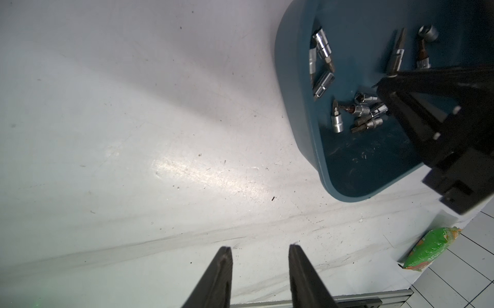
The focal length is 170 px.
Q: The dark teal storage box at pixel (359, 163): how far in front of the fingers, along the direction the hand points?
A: The dark teal storage box at pixel (359, 163): 98 millimetres.
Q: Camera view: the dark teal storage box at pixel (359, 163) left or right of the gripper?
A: Right, as far as I can tell.
